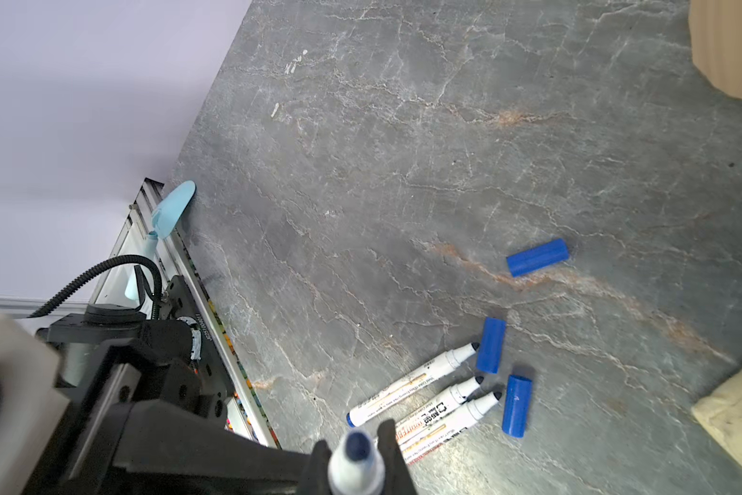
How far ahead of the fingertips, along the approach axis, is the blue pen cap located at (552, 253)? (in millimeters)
~123 mm.
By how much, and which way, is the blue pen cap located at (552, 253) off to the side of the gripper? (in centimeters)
12.7 cm right.
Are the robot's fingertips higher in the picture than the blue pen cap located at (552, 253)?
No.
